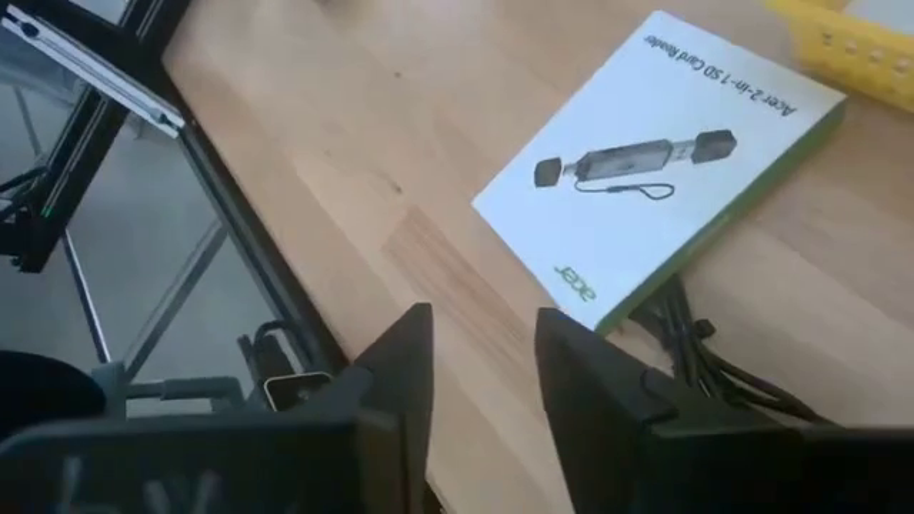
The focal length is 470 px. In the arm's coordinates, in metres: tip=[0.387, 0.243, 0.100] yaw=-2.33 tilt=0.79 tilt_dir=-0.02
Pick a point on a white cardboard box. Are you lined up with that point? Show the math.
White cardboard box: pixel (706, 119)
Where the gripper would land if it went straight down: (626, 341)
Offset right in the picture ≈ 0.040 m
Offset up in the picture ≈ 0.081 m
Picture right, in the arm's axes = (cos(yaw), sin(yaw)) = (cos(-2.33), sin(-2.33)) = (-0.688, -0.725)
Picture up, in the arm's axes = (-sin(yaw), cos(yaw)) = (0.725, -0.688)
Move = offset right · picture right + offset up · picture up = 0.040 · (-0.688, -0.725) + 0.081 · (0.725, -0.688) = (0.031, -0.085) m
Target = tip + move = (0.387, 0.243) + (0.031, -0.085) = (0.418, 0.158) m
Distance to move = √(0.031² + (-0.085)²) = 0.090 m
Lined up (within 0.02 m)? 0.090 ≥ 0.02, so no
